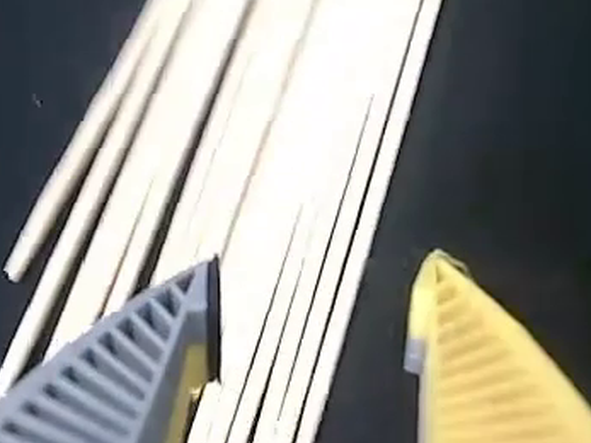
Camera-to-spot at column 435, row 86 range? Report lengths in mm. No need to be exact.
About 255 mm
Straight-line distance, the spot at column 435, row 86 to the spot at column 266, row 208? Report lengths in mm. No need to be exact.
About 69 mm
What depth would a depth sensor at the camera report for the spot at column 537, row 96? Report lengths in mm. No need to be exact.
About 250 mm
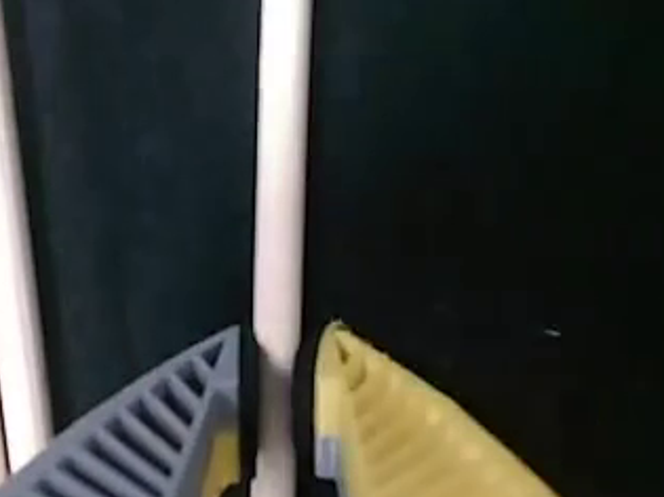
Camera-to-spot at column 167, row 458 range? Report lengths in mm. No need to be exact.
About 105 mm
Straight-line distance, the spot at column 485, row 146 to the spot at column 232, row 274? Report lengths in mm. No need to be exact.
About 43 mm
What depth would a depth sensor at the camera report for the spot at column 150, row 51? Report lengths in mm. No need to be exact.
About 136 mm
